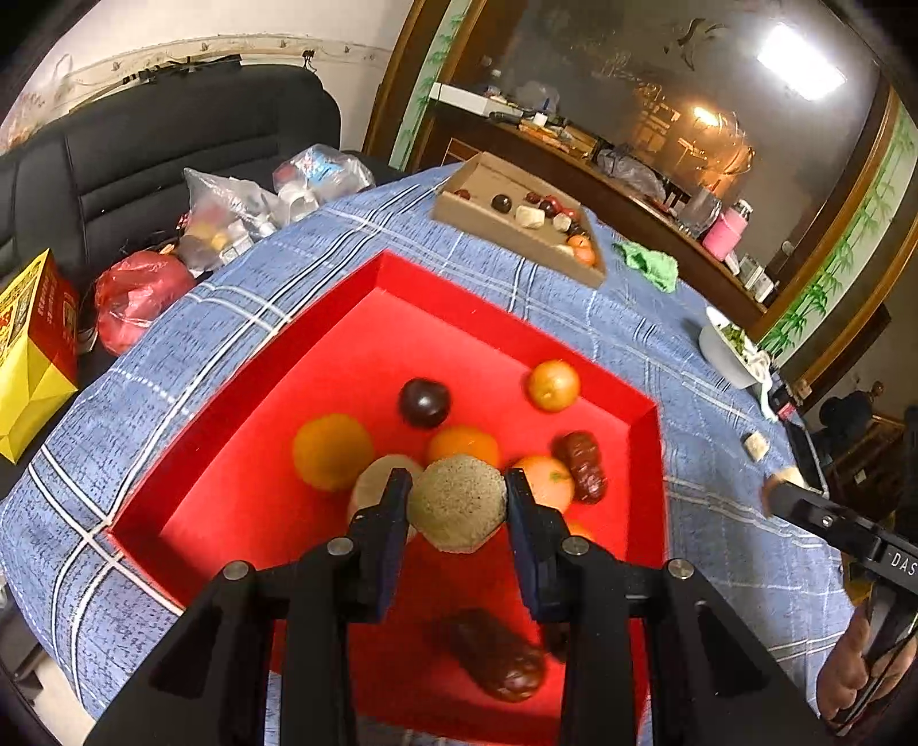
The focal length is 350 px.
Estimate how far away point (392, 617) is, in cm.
12.4
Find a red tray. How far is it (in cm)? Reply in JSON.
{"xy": [224, 496], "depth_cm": 12.7}
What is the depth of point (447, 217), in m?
0.339
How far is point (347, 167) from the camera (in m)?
0.744
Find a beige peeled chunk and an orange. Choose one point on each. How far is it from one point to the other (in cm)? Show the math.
Beige peeled chunk: at (457, 503), depth ≈ 10.6 cm
Orange: at (460, 439), depth ≈ 16.4 cm
Offset in the image plane ≈ 1.2 cm
Depth offset = 16.4 − 10.6 = 5.8 cm
Total distance = √(offset in the image plane² + depth offset²) = √(1.2² + 5.8²) = 5.9 cm
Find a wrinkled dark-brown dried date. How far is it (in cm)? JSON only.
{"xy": [495, 656], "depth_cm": 10.7}
